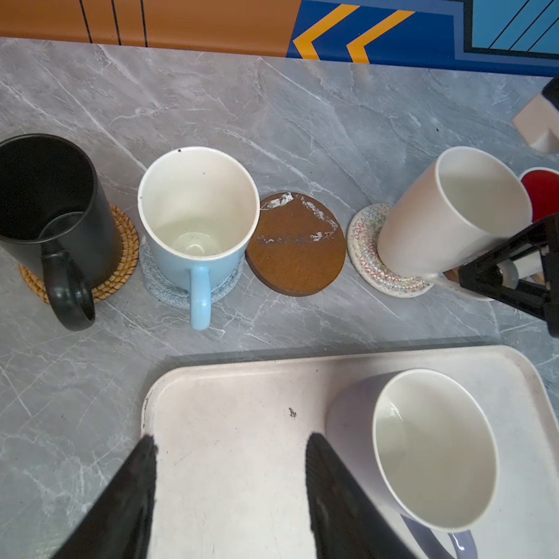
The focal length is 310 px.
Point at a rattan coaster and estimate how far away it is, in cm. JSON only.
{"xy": [105, 289], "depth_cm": 28.9}
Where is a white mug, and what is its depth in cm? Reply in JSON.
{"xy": [484, 196], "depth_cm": 27.9}
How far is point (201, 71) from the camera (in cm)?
40.9
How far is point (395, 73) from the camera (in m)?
0.464
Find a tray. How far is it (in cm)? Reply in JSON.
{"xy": [230, 420], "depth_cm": 26.8}
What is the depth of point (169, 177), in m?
0.236
